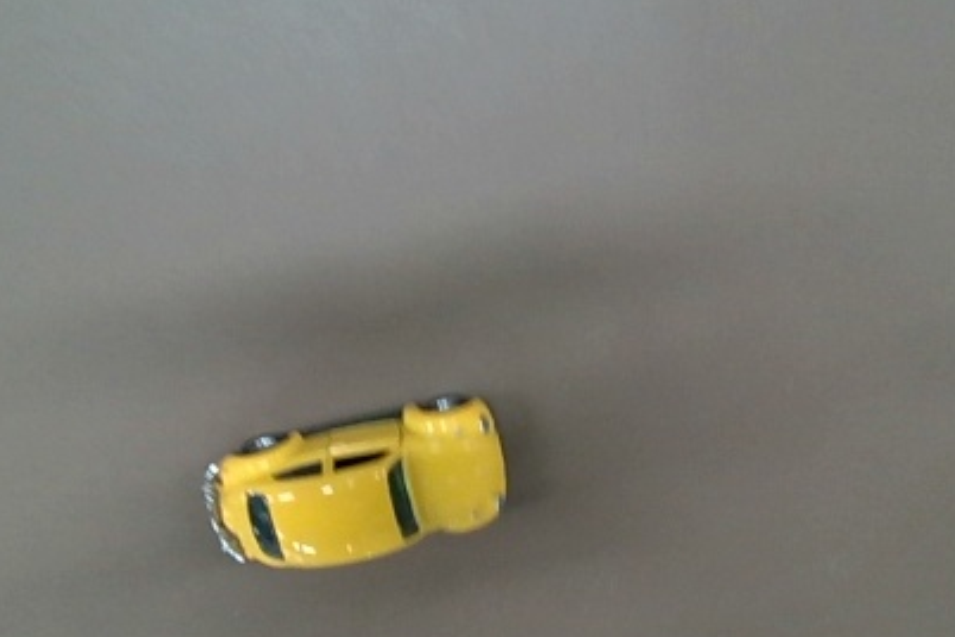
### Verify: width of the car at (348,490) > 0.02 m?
Yes.

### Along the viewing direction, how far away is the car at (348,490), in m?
Approx. 0.317 m.

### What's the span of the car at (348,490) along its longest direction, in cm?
Approx. 11.0 cm.

